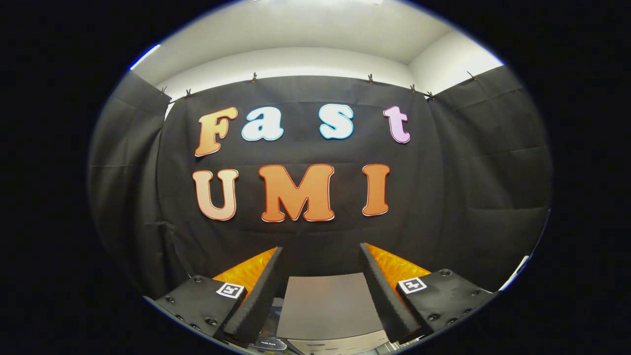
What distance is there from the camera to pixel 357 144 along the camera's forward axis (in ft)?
2.841

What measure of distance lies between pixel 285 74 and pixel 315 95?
1.227ft

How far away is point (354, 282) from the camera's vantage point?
1.381 ft

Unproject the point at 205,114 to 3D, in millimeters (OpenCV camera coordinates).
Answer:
(-771, -540, 788)

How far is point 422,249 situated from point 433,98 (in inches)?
56.83

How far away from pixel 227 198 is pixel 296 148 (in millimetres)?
486

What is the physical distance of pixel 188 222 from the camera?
73.4 centimetres

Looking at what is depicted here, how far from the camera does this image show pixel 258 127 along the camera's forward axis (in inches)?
32.37

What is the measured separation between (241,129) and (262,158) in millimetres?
257

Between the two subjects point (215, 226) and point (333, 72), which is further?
point (333, 72)

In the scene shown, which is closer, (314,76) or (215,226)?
(215,226)

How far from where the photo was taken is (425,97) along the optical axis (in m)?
1.039

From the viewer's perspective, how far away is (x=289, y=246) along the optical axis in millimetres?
801

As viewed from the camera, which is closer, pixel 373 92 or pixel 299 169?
pixel 299 169

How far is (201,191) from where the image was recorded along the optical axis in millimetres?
751

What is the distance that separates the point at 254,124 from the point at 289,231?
2.337ft

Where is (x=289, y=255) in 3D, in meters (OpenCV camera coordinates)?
(-0.170, 0.450, 0.799)

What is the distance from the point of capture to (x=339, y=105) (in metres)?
0.891

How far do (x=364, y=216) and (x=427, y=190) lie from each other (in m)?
0.491

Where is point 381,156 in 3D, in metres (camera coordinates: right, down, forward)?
(0.358, -0.182, 0.884)

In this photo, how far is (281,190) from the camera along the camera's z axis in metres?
0.800
